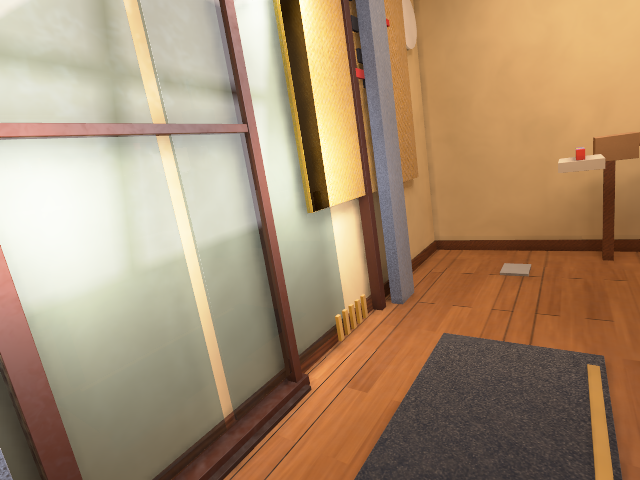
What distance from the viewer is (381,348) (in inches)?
71.94

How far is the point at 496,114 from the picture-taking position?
2.87 meters

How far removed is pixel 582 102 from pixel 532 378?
219.5 cm

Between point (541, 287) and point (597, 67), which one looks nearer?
point (541, 287)

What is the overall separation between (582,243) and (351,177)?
2.06 metres

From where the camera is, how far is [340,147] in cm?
189.8

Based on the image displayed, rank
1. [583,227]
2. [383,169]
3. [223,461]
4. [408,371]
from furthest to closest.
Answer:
[583,227] > [383,169] > [408,371] > [223,461]

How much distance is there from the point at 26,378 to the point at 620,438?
1.65 m

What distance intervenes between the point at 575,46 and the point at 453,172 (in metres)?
1.19

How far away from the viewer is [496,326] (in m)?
1.86

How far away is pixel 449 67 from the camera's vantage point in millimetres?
2976

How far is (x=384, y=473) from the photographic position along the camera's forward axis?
3.576 ft

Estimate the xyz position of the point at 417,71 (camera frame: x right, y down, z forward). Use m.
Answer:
(0.849, -1.467, 3.073)

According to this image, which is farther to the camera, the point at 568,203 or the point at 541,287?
the point at 568,203

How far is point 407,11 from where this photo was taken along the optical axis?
2752mm

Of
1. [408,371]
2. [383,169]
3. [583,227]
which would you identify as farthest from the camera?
[583,227]

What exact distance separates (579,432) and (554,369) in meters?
0.35

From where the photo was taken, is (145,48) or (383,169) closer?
(145,48)

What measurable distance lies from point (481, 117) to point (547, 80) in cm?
49.7

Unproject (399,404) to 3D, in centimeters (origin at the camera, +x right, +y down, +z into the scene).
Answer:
(31.5, 65.3, 140.0)

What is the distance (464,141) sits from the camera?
120.39 inches

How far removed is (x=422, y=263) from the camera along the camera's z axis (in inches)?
121.32

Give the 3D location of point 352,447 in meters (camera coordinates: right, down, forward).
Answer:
(0.113, 0.721, 1.227)
